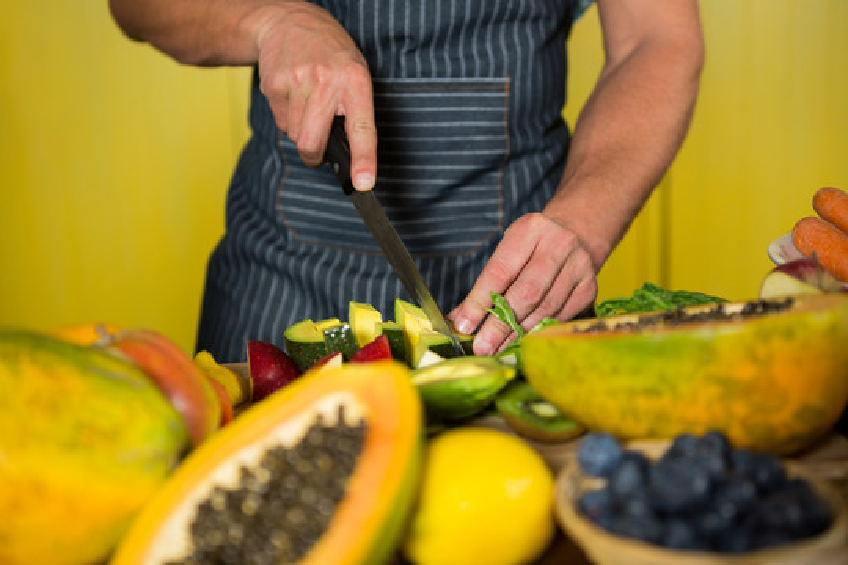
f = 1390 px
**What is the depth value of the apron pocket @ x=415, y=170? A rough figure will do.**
The camera is 138 cm from the apron pocket @ x=415, y=170.

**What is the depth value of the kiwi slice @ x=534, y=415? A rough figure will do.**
The camera is 90 cm from the kiwi slice @ x=534, y=415.

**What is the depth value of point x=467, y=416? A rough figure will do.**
The camera is 93 cm from point x=467, y=416.

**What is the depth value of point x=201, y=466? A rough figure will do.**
The camera is 77 cm from point x=201, y=466.

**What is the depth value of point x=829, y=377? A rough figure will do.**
The camera is 82 cm from point x=829, y=377.

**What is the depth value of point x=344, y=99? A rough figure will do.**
The camera is 114 cm from point x=344, y=99.

